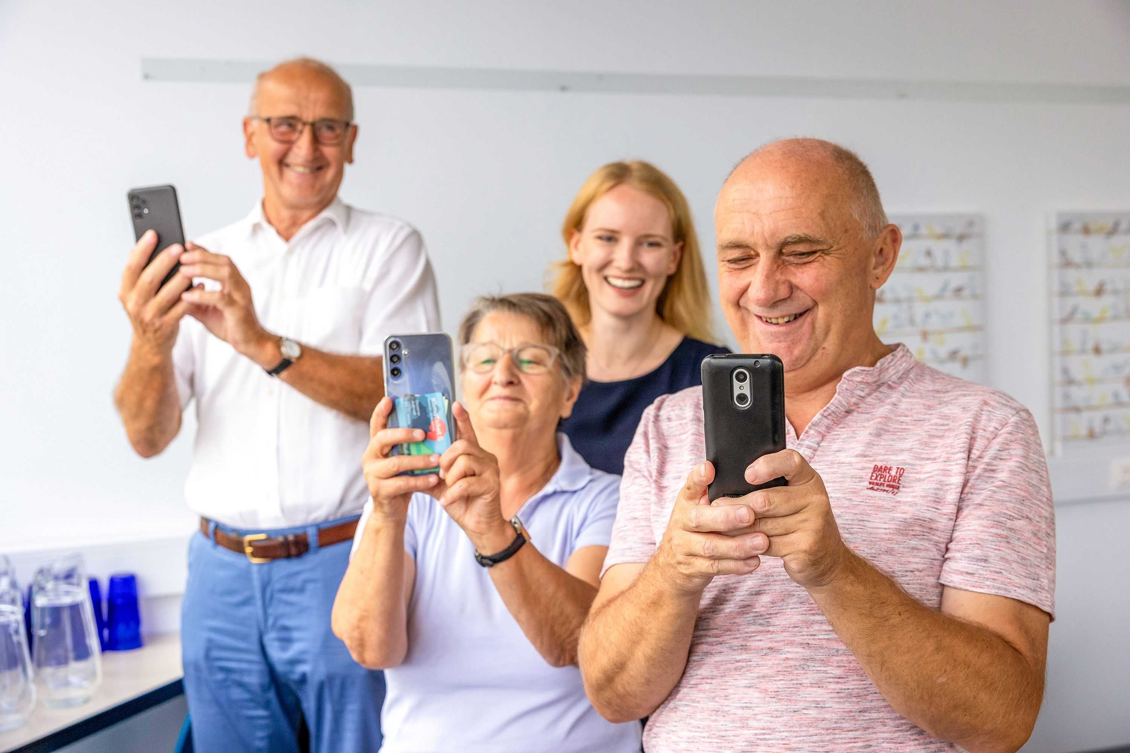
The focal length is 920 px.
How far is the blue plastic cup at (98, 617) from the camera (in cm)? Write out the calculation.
Edge pixels: (91, 576), (106, 648)
Actual span: about 19.7 cm
Span in pixels = sqrt((106 - 91)^2 + (648 - 576)^2) = 74 px
Depth = focal length * actual span / span in pixels = 920 * 19.7 / 74 = 244.9 cm
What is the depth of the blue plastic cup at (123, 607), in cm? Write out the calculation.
Edge pixels: (125, 573), (125, 650)
Actual span: about 20.6 cm
Span in pixels = 650 - 573 = 77 px
Depth = focal length * actual span / span in pixels = 920 * 20.6 / 77 = 246.1 cm
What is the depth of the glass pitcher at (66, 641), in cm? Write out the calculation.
Edge pixels: (52, 562), (74, 706)
Actual span: about 32.6 cm
Span in pixels = sqrt((74 - 52)^2 + (706 - 562)^2) = 146 px
Depth = focal length * actual span / span in pixels = 920 * 32.6 / 146 = 205.4 cm
